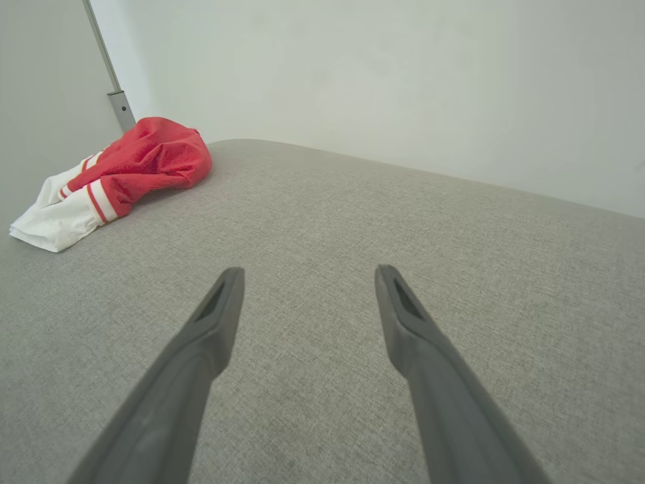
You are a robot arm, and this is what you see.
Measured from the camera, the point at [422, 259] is 8.8 inches away.
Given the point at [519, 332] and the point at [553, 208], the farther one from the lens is the point at [553, 208].
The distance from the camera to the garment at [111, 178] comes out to 12.4 inches.
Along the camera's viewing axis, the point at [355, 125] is 24.1 inches out.
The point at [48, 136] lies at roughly 33.3 inches from the camera.
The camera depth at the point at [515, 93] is 17.4 inches.
